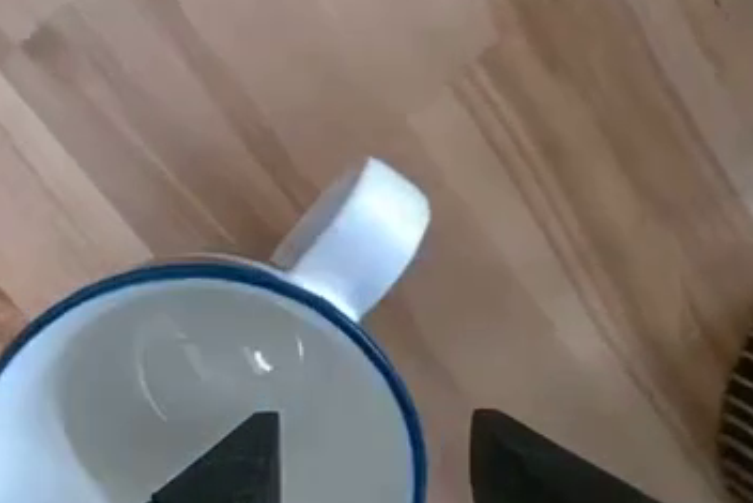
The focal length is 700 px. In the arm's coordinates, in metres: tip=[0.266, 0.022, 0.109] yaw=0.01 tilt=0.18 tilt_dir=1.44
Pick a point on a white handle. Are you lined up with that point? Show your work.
White handle: pixel (343, 255)
Where the gripper would land: (340, 315)
Offset right in the picture ≈ -0.005 m
Offset up in the picture ≈ 0.027 m
Picture right, in the arm's axes = (cos(yaw), sin(yaw)) = (cos(0.01), sin(0.01)) = (1.000, 0.010)
Picture up, in the arm's axes = (-sin(yaw), cos(yaw)) = (-0.010, 1.000)
Move = offset right × picture right + offset up × picture up = -0.005 × (1.000, 0.010) + 0.027 × (-0.010, 1.000) = (-0.005, 0.027) m
Goal = tip + move = (0.266, 0.022) + (-0.005, 0.027) = (0.261, 0.049) m
Length of the move = √((-0.005)² + 0.027²) = 0.027 m
Lined up (within 0.02 m)? 0.027 ≥ 0.02, so no
